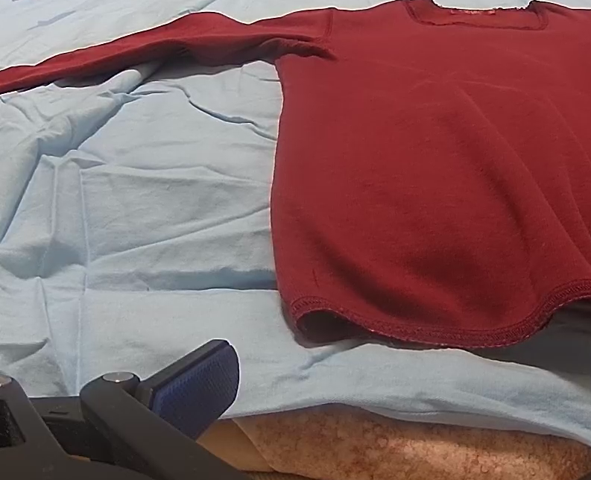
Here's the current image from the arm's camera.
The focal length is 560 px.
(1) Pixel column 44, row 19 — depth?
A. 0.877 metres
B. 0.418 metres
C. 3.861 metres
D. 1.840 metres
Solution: A
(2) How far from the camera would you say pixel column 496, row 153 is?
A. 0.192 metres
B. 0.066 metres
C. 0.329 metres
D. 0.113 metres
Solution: C
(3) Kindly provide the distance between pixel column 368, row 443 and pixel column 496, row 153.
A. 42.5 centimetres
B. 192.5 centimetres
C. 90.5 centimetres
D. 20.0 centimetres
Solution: D
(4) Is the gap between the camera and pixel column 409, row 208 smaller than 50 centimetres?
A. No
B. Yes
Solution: B
